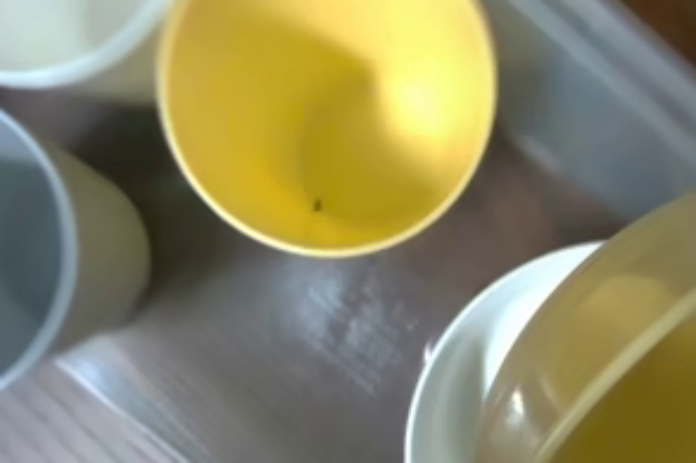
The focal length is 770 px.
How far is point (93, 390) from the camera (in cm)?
26.4
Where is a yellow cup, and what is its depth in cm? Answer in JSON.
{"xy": [326, 46], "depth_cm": 23.2}
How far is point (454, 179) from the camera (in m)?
0.175
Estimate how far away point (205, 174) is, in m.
0.177
